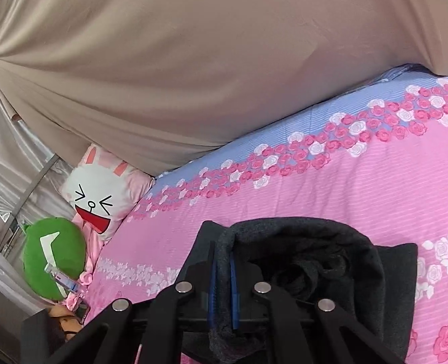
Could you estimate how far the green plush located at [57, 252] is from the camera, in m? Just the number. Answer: 0.569
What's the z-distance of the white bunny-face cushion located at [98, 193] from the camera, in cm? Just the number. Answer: 71.2
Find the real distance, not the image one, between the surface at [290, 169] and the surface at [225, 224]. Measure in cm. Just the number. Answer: 15.4
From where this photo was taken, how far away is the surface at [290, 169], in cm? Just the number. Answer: 35.8
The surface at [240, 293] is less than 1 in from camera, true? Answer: no
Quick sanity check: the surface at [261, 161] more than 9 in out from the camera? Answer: yes
